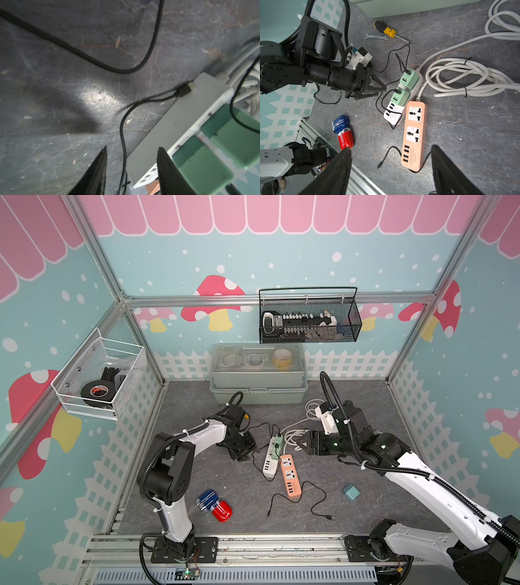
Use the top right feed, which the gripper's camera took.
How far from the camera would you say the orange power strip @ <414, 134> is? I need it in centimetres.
28.2 cm
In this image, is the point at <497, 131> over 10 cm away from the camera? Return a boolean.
true
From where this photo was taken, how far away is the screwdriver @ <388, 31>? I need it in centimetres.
39.1 cm
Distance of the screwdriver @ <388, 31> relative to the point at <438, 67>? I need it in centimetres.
22.4 cm
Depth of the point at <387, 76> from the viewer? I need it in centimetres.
39.0 cm
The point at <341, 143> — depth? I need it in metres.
0.402 m
